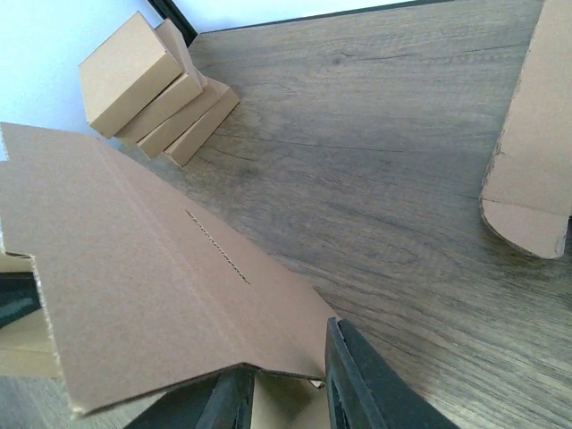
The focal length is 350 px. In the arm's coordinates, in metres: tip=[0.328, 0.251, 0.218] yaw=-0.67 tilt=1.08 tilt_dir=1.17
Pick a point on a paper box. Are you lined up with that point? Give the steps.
Paper box: pixel (155, 142)
Where the gripper would land if lowered vertically: (418, 402)
Error right in the picture ≈ -0.279 m
Error up in the picture ≈ 0.323 m
Picture right, in the arm's axes = (cos(yaw), sin(yaw)) = (cos(-0.67), sin(-0.67)) = (0.784, -0.621)
Picture up, in the arm's axes = (-sin(yaw), cos(yaw)) = (0.621, 0.784)
Move = error right × picture right + error up × picture up = -0.279 × (0.784, -0.621) + 0.323 × (0.621, 0.784) = (-0.018, 0.426) m
New position = tip + move = (0.328, 0.251) + (-0.018, 0.426) = (0.310, 0.677) m
Distance to move = √((-0.018)² + 0.426²) = 0.426 m
Lined up (within 0.02 m)? 0.426 ≥ 0.02, so no
